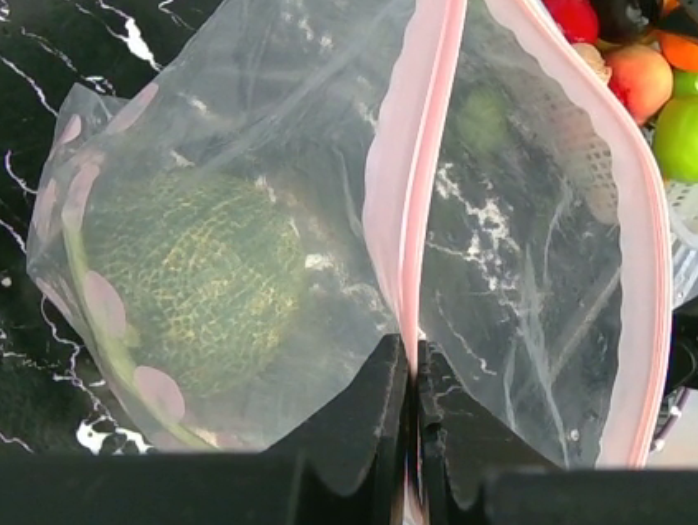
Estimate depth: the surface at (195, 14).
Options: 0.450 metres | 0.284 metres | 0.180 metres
0.450 metres
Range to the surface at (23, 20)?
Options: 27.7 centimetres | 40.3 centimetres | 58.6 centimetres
40.3 centimetres
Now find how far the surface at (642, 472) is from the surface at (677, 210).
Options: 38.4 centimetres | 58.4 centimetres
58.4 centimetres
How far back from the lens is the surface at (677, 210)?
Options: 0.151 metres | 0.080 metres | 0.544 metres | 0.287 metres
0.544 metres
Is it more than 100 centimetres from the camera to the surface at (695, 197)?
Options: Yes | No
No
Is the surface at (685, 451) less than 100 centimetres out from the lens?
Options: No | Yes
Yes
